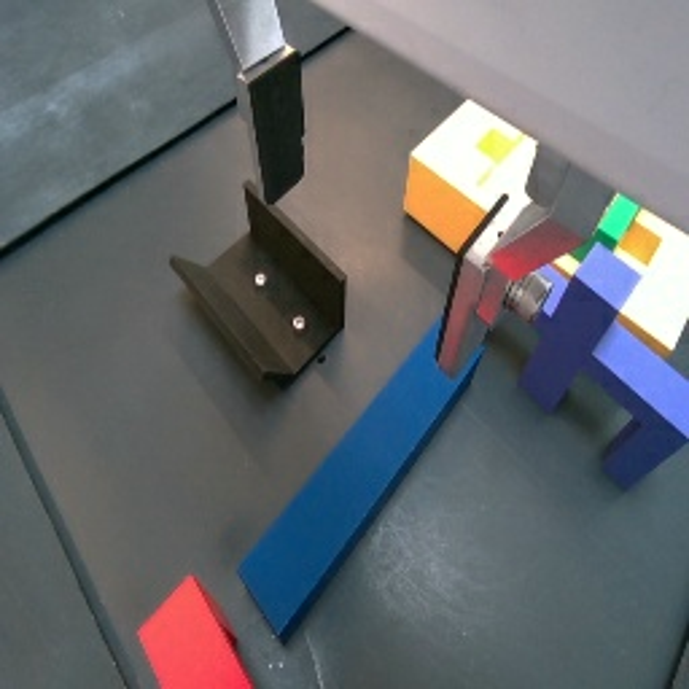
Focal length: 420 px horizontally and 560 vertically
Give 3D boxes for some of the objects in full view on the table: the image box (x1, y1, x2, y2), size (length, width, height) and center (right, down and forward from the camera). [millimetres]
purple block: [519, 245, 641, 412]; [34, 30, 100]; [155, -3, 296] mm
black metal bracket: [170, 183, 347, 382]; [119, 86, 47]; [-71, -33, 342] mm

